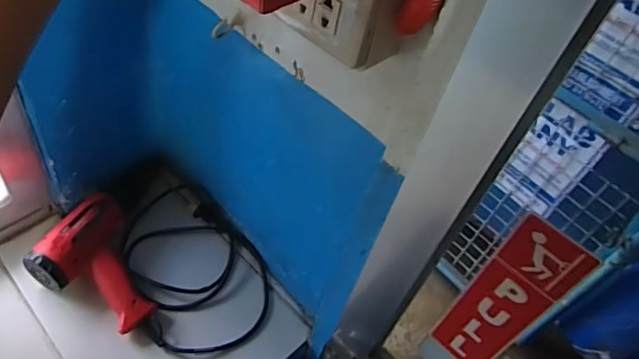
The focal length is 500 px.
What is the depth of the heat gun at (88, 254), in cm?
75.1
